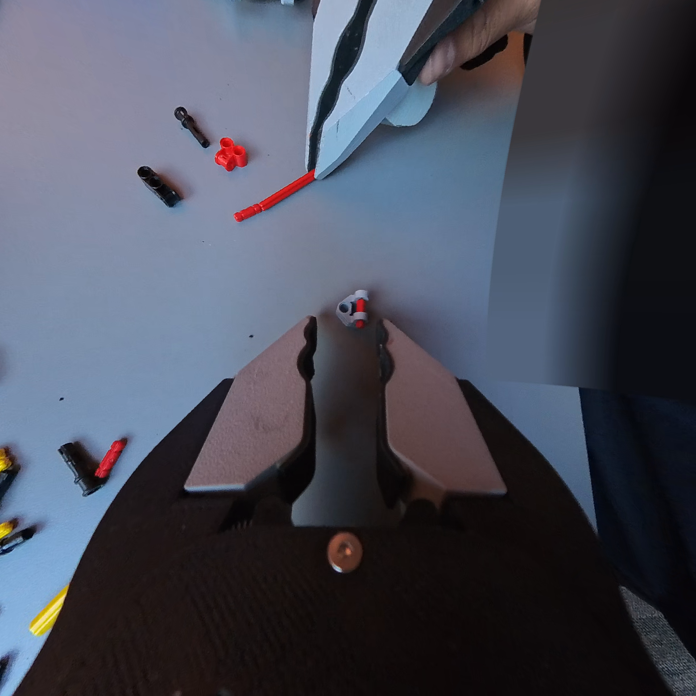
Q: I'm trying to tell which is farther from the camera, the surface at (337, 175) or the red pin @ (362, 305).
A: the surface at (337, 175)
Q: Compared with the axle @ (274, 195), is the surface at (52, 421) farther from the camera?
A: no
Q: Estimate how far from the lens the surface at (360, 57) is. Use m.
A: 0.137 m
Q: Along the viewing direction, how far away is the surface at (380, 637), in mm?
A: 41 mm
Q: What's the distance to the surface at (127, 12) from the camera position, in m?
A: 0.184 m
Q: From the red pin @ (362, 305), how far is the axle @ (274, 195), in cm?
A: 8.3 cm
